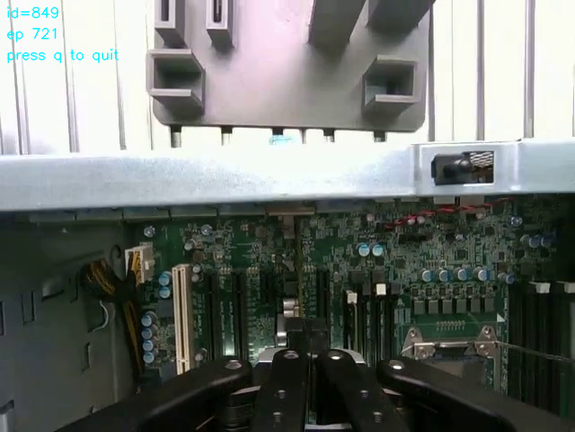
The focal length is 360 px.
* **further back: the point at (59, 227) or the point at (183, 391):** The point at (59, 227)
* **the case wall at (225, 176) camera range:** 11.0 centimeters
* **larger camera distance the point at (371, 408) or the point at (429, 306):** The point at (429, 306)
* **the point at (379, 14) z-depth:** 26.3 centimeters
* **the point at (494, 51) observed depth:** 27.6 centimeters
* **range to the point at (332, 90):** 27.2 centimeters
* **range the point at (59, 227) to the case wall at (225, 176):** 12.7 centimeters
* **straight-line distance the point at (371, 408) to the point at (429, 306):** 19.9 centimeters
